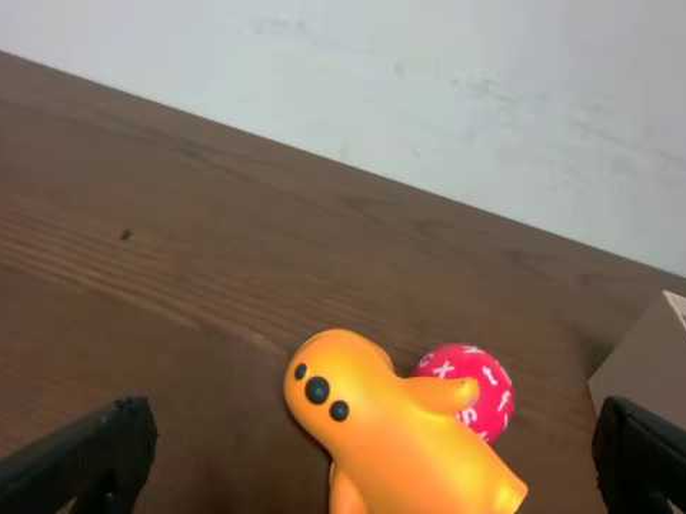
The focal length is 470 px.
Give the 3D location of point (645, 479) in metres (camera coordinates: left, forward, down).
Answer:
(-0.053, 0.078, 0.039)

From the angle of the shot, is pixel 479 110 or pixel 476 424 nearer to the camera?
pixel 476 424

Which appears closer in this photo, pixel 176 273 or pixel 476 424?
pixel 476 424

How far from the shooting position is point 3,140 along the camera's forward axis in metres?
0.435

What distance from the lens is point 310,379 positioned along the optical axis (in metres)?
0.236

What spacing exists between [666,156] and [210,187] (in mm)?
527

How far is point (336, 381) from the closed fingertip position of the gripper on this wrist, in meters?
0.141

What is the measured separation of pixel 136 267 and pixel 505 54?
0.434 metres

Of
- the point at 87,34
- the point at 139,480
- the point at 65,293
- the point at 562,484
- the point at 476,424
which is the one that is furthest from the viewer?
the point at 87,34

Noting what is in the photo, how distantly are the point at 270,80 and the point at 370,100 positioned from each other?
0.123 m

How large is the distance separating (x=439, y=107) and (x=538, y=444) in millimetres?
387

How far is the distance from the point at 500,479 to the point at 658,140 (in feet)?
1.630

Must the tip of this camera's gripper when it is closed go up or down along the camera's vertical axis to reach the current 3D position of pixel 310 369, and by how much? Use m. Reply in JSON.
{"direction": "down", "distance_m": 0.024}

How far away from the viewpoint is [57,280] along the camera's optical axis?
0.317m

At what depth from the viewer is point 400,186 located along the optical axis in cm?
59.8

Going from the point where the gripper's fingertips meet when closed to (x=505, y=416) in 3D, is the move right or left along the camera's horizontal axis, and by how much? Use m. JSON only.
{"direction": "right", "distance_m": 0.091}

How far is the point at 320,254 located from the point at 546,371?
21.8 cm

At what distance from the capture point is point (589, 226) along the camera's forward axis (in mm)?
600

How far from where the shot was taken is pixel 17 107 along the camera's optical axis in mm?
494

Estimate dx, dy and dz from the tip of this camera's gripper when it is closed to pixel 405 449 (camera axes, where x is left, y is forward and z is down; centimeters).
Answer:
(-2.6, 12.3, 5.7)

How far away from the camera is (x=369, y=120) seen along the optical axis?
56.8 centimetres

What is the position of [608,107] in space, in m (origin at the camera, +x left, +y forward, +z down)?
(-0.305, 0.517, -0.172)

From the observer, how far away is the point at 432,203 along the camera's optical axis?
58.4 cm

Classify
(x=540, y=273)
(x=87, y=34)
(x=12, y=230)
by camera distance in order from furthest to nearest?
(x=87, y=34), (x=540, y=273), (x=12, y=230)

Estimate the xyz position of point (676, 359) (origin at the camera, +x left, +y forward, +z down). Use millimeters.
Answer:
(-219, 291, 67)

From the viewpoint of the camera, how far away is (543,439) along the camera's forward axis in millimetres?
316

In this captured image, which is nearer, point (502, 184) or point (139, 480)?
point (139, 480)
